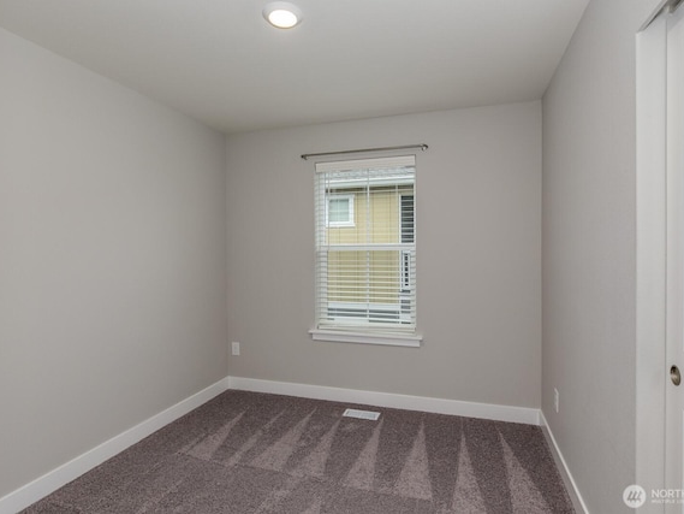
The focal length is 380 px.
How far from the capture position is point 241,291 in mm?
3709

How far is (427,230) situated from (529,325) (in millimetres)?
1076

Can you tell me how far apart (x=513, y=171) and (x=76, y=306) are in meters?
3.14

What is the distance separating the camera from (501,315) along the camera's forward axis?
2961 millimetres

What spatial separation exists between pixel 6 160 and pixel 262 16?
1501mm

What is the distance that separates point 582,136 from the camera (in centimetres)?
184

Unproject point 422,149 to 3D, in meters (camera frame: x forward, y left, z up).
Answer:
(3.13, -0.66, 0.88)

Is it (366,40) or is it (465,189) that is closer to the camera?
(366,40)

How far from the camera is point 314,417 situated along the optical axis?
3.06 metres

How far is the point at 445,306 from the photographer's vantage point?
10.2 feet

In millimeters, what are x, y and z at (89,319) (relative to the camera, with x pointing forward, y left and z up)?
(2418, 1579, -391)

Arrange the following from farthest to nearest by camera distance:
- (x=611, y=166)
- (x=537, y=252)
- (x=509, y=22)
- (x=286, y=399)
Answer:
(x=286, y=399) → (x=537, y=252) → (x=509, y=22) → (x=611, y=166)

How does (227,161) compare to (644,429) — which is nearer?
(644,429)

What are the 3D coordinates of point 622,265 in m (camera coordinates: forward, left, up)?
(1.38, -1.03, -0.03)

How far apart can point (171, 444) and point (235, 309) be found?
1334mm

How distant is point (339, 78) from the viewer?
2522mm

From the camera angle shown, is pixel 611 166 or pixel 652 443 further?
pixel 611 166

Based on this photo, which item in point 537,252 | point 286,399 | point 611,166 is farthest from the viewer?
point 286,399

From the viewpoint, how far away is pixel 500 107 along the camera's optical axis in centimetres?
293

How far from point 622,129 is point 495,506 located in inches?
74.0

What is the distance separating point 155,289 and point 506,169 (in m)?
2.85

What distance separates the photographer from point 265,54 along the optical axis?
7.29 feet

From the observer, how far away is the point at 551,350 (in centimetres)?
255
